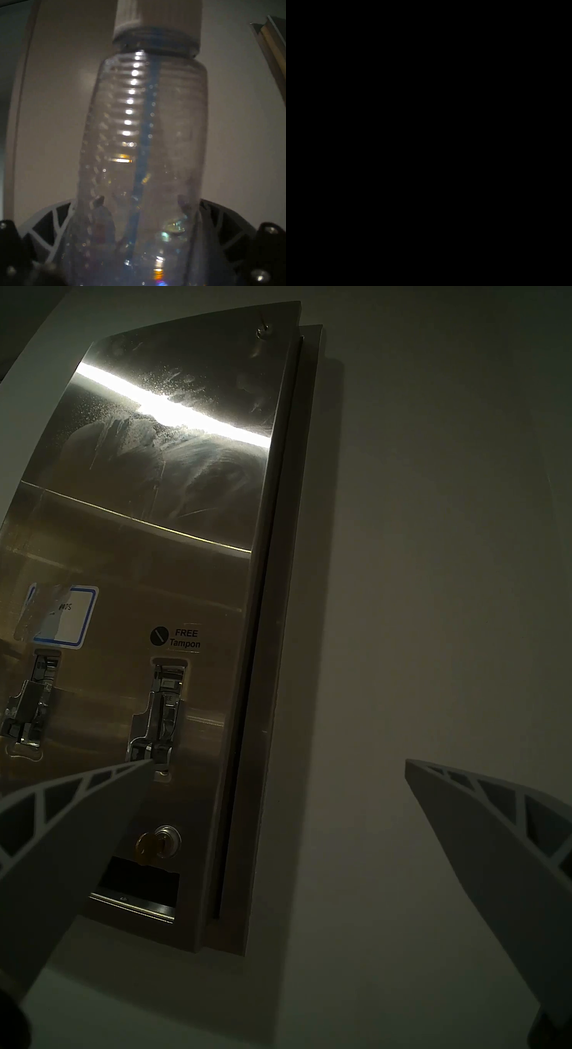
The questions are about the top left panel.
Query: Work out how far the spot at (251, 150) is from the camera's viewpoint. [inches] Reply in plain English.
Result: Looking through the camera, the spot at (251, 150) is about 13.0 inches away.
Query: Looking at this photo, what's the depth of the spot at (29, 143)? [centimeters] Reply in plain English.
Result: The spot at (29, 143) is at a depth of 56.9 centimeters.
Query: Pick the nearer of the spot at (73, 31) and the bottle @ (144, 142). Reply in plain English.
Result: For the spot at (73, 31) versus the bottle @ (144, 142), closer to the camera is the bottle @ (144, 142).
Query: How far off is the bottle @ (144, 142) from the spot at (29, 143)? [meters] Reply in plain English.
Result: Going straight from the spot at (29, 143) to the bottle @ (144, 142) covers 0.617 meters.
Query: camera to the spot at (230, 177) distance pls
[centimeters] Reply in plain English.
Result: The spot at (230, 177) appears at a camera distance of 31.2 centimeters.
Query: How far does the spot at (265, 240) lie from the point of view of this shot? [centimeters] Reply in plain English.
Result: The distance between the lens and the spot at (265, 240) is 6.4 centimeters.
